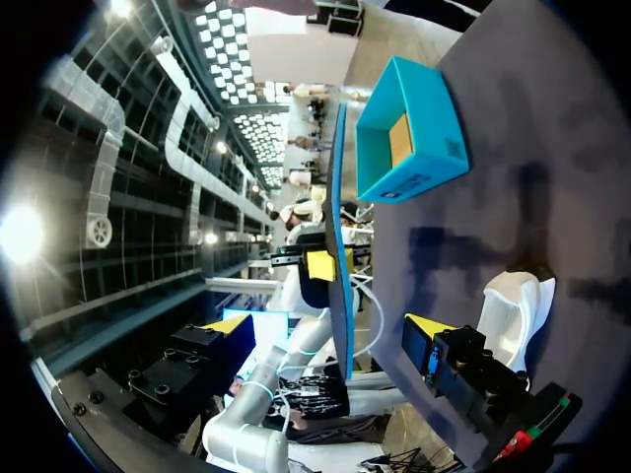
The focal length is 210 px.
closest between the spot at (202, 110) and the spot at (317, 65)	spot at (317, 65)
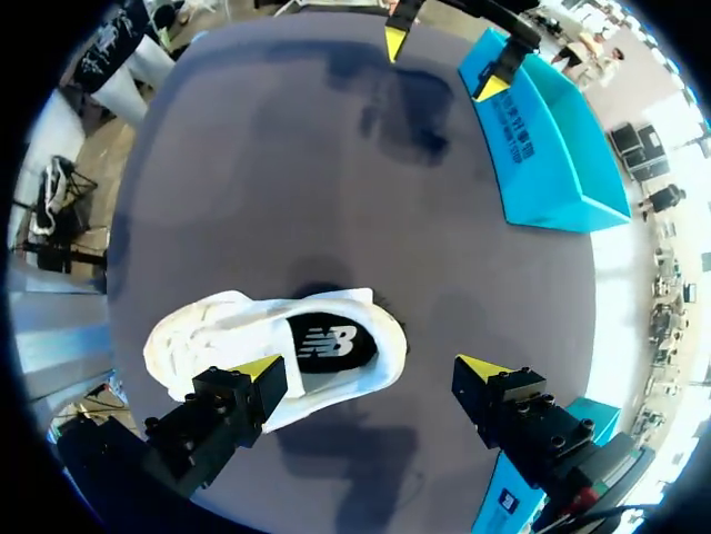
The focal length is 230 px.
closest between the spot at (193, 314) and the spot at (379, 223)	spot at (193, 314)
